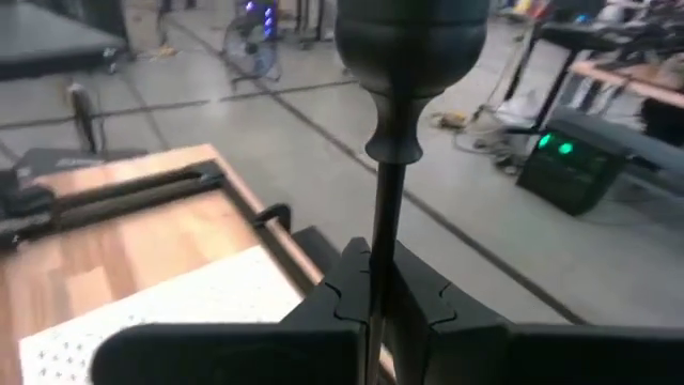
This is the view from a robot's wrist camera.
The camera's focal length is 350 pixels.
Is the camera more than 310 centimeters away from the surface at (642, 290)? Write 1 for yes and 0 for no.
0
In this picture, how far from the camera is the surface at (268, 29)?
356 centimeters.
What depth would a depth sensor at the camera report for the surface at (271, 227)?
61 centimeters.
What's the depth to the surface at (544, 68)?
373 centimeters.
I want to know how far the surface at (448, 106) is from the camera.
362 centimeters.
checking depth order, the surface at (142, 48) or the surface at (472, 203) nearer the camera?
The surface at (472, 203).
